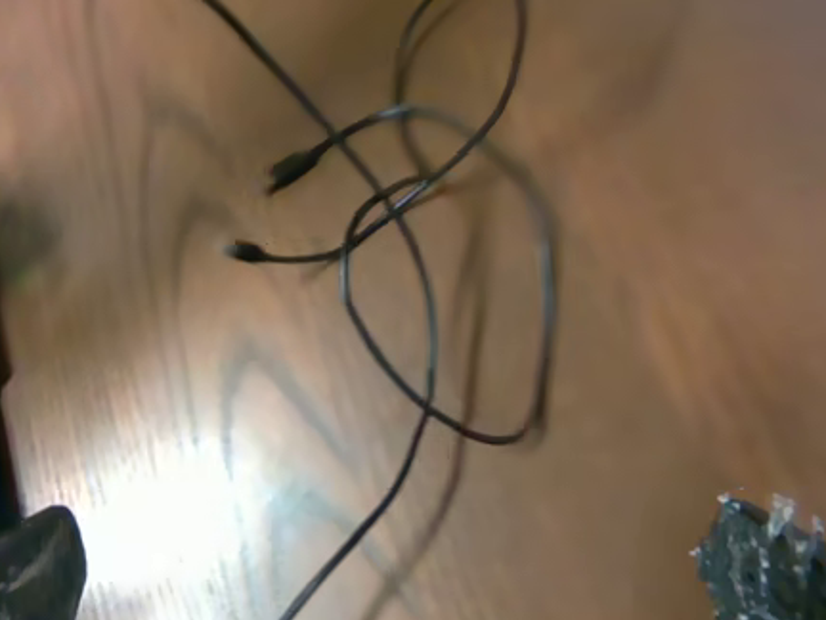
> Give me the side offset to the small plug @ column 301, row 161, measured from the fingertips. Roughly is fine.
left: 0.06 m
> Along the approach vector, what's the offset from the TCP to the small plug @ column 301, row 161? Roughly is fine.
0.36 m
